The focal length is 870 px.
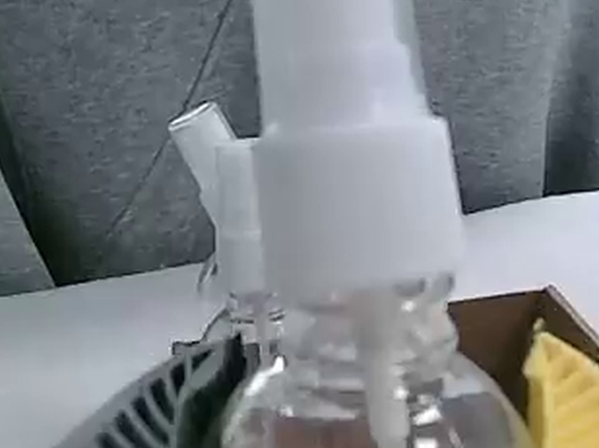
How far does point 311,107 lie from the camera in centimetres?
11.8

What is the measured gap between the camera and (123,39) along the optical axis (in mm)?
504

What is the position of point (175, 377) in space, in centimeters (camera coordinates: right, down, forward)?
(-2.0, 2.4, 14.2)

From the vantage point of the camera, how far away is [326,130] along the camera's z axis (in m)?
0.117

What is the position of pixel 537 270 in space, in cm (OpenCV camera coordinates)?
(14.2, 2.8, 51.7)

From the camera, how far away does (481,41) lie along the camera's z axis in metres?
0.537

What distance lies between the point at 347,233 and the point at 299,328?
16 millimetres

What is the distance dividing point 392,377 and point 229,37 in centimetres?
41.9

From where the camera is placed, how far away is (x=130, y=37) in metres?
0.504

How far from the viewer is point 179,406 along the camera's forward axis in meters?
0.134

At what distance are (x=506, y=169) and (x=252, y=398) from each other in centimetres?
48.4

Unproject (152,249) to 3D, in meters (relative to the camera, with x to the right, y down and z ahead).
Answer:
(-0.094, 0.016, 0.568)

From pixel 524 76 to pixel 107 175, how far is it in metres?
0.273

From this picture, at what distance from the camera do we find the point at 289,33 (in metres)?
0.119

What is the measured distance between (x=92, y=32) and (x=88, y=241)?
0.461 feet

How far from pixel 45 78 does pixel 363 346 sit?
0.432m

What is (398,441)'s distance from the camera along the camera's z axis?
4.74 inches

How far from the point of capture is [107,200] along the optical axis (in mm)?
552
